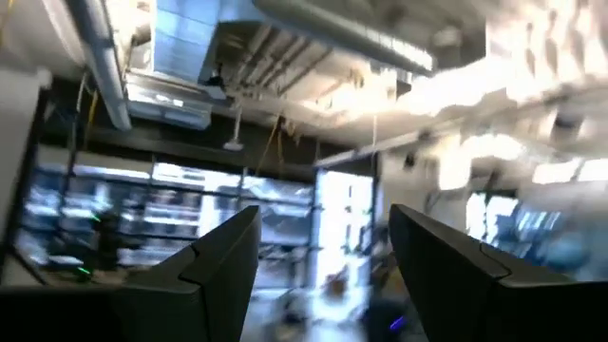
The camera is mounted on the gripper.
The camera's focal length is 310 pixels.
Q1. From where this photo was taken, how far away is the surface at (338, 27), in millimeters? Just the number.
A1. 2162

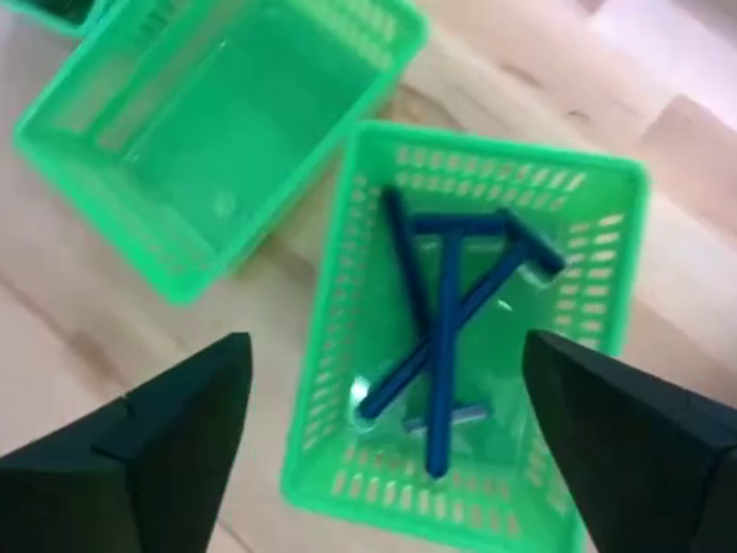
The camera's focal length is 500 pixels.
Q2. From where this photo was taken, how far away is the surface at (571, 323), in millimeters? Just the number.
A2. 215

